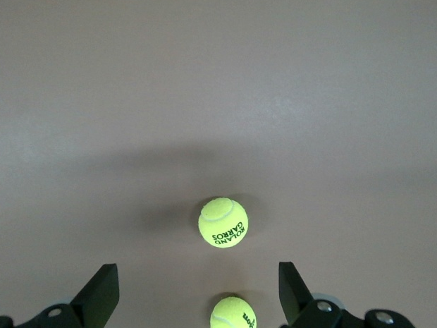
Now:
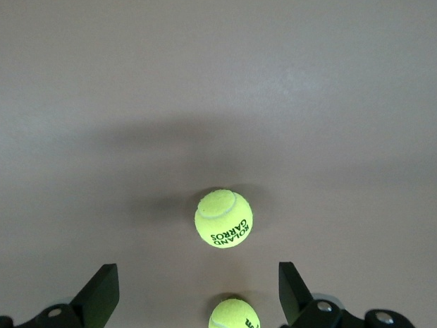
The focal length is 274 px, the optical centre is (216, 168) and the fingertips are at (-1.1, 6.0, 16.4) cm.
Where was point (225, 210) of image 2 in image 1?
[225, 214]
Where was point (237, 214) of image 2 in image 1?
[234, 217]
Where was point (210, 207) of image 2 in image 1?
[211, 212]
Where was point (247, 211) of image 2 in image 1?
[243, 215]
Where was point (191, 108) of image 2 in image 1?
[194, 130]
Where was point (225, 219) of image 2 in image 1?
[225, 221]
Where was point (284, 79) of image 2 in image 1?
[273, 105]
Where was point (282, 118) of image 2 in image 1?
[272, 137]
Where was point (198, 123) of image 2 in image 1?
[200, 143]
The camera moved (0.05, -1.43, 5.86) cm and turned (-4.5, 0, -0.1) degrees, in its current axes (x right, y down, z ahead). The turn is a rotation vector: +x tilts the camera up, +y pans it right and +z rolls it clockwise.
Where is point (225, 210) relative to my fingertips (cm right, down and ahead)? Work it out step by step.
In image 1: (225, 214)
Lens distortion: small
With the camera's turn undone = (225, 214) rotated by (4.5, 0, 0.1) degrees = (225, 192)
Shift in y = 192 - 210 = -18 px
Pixels from centre = 192 - 168 = 24 px
Depth = (focal length * move down - pixels from centre * move ahead) / shift = (274 * (-1.43) - 24 * 5.86) / (-18) = (-391.82 - 140.64) / (-18) = -532.46 / (-18) = 29.6 cm
Right of the camera = (x - centre x) * depth / focal length = (225 - 216) * 29.6 / 274 = 1.0 cm
Down from the camera = (y - centre y) * depth / focal length = (210 - 168) * 29.6 / 274 = 4.5 cm
From the fingertips = (right, down, depth) - fingertips = (1.0, 4.5, 29.6) - (-1.1, 6.0, 16.4) = (2.1, -1.5, 13.2) cm
Would the fingertips close on that exact spot? no
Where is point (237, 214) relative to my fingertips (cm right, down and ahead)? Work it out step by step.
In image 1: (234, 217)
Lens distortion: small
With the camera's turn undone = (234, 217) rotated by (4.5, 0, 0.1) degrees = (234, 195)
Shift in y = 195 - 214 = -19 px
Pixels from centre = 195 - 168 = 27 px
Depth = (focal length * move down - pixels from centre * move ahead) / shift = (274 * (-1.43) - 27 * 5.86) / (-19) = (-391.82 - 158.22) / (-19) = -550.04 / (-19) = 28.9 cm
Right of the camera = (x - centre x) * depth / focal length = (237 - 216) * 28.9 / 274 = 2.2 cm
Down from the camera = (y - centre y) * depth / focal length = (214 - 168) * 28.9 / 274 = 4.9 cm
From the fingertips = (right, down, depth) - fingertips = (2.2, 4.9, 28.9) - (-1.1, 6.0, 16.4) = (3.3, -1.1, 12.5) cm
Would the fingertips close on that exact spot? no
